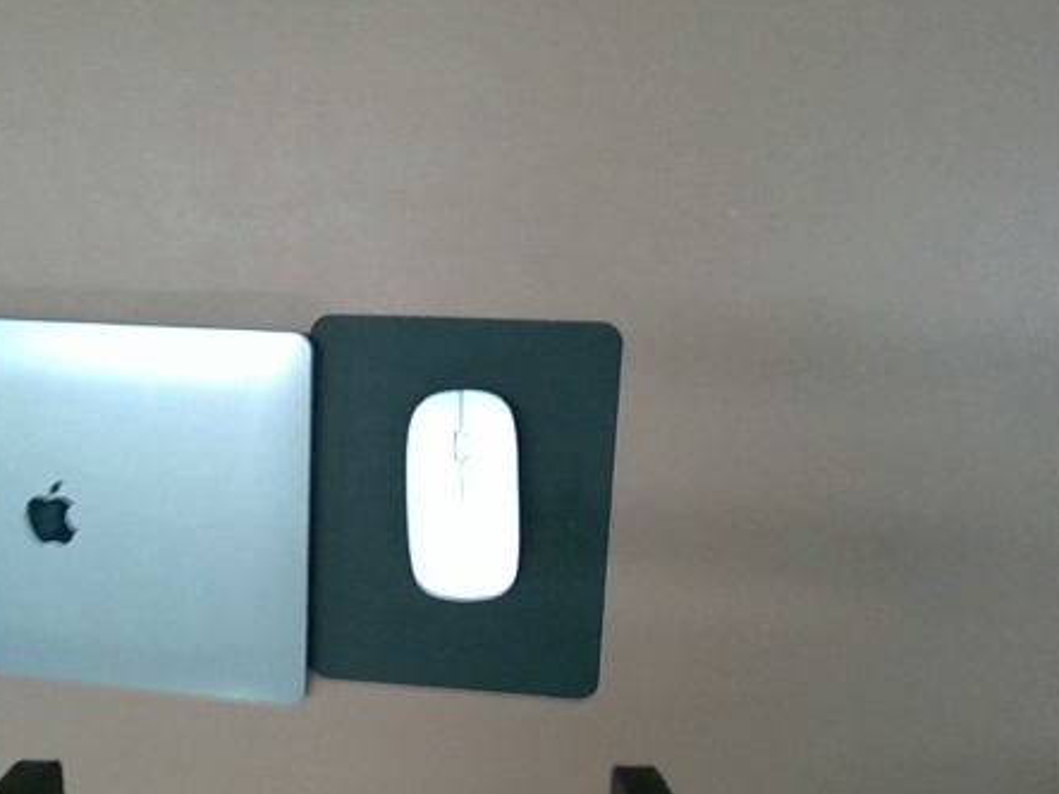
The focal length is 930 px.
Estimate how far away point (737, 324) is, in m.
0.466
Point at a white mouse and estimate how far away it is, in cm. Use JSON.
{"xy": [464, 450], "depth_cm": 48.1}
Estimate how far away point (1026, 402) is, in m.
0.454
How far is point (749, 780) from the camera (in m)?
0.509
